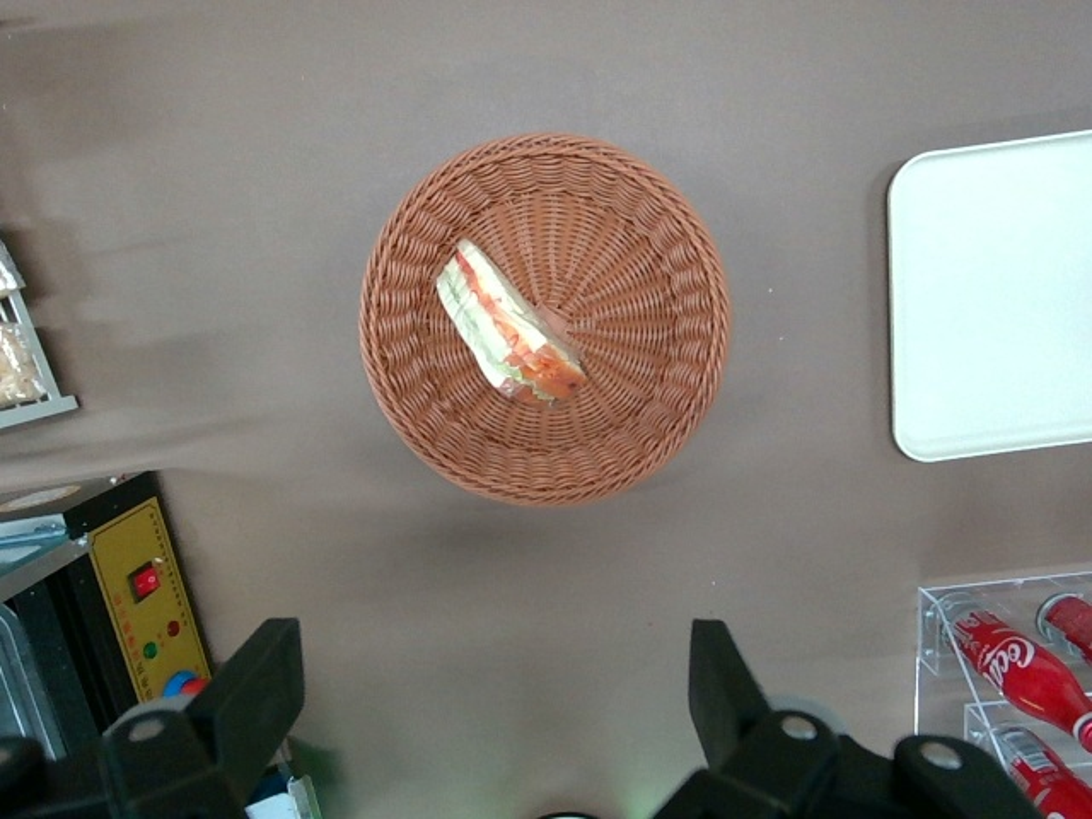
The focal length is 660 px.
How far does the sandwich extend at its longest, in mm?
141
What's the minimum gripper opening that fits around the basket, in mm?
290
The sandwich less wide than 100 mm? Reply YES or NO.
YES
